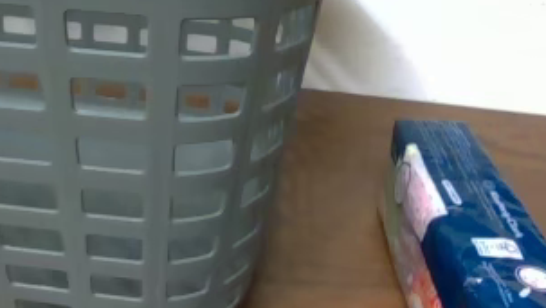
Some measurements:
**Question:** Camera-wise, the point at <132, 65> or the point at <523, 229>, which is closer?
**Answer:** The point at <132, 65>

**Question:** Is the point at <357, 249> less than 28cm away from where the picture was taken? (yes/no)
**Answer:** No

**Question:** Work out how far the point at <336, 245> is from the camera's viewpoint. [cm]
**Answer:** 40.9cm

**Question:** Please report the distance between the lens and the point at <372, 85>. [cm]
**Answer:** 63.5cm

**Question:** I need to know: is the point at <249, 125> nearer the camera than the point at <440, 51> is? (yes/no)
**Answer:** Yes

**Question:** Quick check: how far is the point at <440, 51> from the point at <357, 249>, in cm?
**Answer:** 28.6cm

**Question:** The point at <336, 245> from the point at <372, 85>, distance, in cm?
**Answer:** 27.1cm

